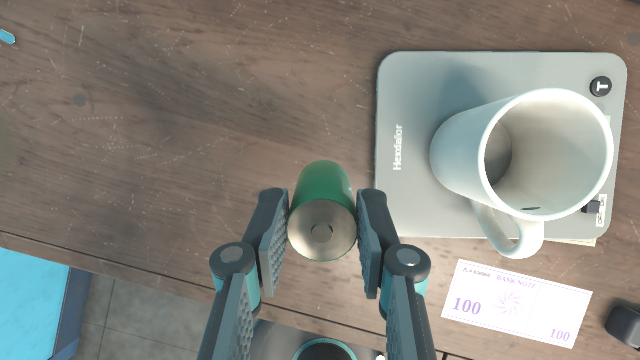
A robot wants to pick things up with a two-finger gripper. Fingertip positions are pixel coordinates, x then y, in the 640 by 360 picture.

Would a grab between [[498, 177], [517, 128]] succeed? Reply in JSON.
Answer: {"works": false, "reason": "misses"}

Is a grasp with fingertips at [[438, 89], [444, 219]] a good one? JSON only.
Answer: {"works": false, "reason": "slips"}

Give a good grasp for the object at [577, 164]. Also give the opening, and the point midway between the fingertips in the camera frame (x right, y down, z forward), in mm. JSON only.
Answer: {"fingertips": [[507, 218], [520, 88]], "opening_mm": 90, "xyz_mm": [134, -17, 209]}

